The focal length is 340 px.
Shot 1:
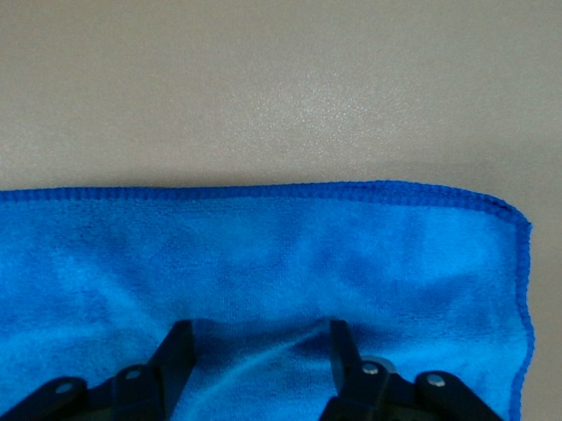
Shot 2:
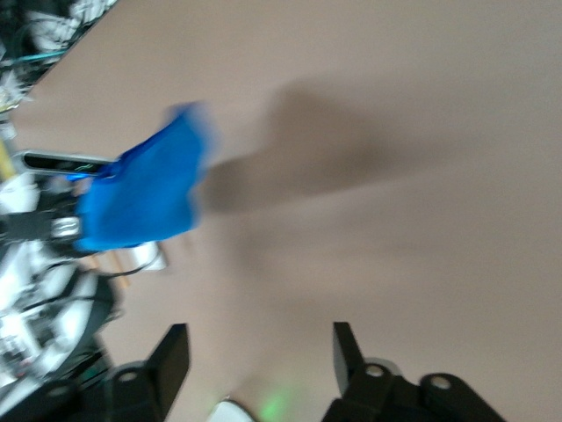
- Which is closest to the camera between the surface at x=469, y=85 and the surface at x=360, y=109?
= surface at x=469, y=85
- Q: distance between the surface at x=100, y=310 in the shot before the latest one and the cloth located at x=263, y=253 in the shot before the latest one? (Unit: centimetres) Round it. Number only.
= 8
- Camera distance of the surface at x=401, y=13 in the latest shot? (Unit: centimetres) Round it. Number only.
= 39
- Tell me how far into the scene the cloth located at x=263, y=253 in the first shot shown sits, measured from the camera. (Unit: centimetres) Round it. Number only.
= 15
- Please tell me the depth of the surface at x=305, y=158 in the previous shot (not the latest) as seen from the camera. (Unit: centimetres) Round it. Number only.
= 15
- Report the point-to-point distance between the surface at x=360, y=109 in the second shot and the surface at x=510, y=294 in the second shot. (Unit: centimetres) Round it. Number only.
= 30
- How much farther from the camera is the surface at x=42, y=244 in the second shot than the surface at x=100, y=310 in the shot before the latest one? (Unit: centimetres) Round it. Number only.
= 29
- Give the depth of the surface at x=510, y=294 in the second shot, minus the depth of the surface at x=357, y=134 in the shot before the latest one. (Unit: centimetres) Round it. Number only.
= 28
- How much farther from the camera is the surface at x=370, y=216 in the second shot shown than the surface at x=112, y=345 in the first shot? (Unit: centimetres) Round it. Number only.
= 34
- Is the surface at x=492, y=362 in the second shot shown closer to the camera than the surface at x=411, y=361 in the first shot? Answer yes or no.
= no
